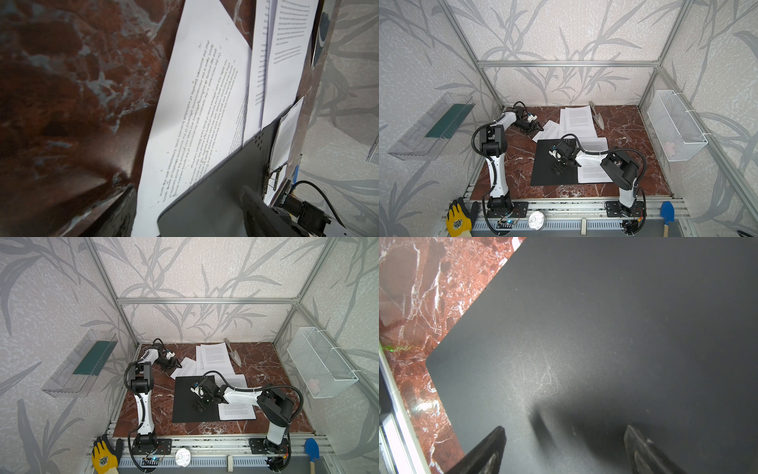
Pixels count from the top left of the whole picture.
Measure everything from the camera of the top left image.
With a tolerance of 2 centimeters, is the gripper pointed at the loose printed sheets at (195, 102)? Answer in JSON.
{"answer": false}
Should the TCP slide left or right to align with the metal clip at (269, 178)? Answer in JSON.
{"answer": "right"}
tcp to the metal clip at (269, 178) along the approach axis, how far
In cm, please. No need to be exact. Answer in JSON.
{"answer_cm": 16}
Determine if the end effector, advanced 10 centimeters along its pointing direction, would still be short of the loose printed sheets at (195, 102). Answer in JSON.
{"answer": false}
